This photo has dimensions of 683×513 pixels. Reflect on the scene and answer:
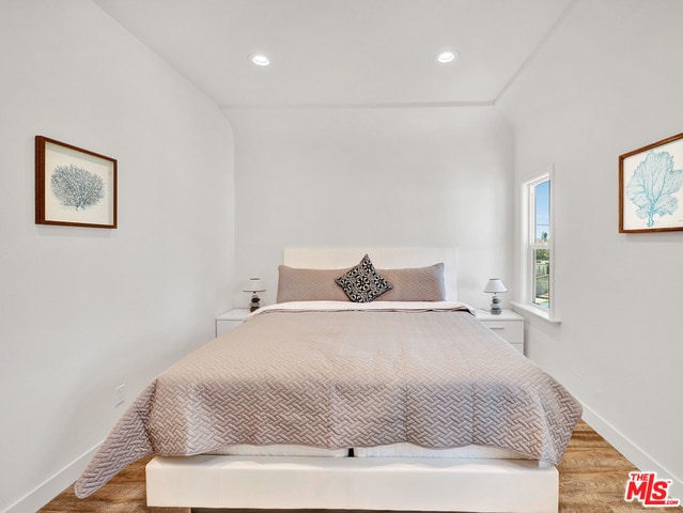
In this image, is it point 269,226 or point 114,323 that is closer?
point 114,323

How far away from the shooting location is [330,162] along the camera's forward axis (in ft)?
13.0

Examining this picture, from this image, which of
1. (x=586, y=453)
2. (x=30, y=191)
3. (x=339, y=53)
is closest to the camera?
(x=30, y=191)

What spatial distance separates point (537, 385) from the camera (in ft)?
5.06

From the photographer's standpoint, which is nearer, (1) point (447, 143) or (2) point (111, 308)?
(2) point (111, 308)

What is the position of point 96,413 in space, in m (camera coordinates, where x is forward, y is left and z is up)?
(2.12, 1.38, -0.88)

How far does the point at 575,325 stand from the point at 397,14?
2.38m

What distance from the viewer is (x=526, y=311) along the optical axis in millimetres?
3432

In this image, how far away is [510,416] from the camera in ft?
4.92

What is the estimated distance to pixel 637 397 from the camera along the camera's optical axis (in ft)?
6.70

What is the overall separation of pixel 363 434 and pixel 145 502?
112cm

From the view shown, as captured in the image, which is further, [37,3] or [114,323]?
[114,323]

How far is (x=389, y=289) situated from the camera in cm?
336

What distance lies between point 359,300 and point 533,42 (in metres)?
2.27

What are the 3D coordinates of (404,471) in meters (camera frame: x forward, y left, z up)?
(1.53, -0.26, -0.88)

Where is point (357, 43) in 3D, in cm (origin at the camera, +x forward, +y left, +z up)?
(249, -11, 141)

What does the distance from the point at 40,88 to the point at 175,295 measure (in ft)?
5.20

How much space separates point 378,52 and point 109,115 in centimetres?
177

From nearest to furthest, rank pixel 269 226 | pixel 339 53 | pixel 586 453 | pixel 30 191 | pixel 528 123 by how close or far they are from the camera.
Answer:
pixel 30 191
pixel 586 453
pixel 339 53
pixel 528 123
pixel 269 226

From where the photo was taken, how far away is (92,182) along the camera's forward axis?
2.09m

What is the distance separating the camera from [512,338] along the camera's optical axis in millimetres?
3410

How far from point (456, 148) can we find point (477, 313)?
5.55 feet

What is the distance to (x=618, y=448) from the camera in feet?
7.13
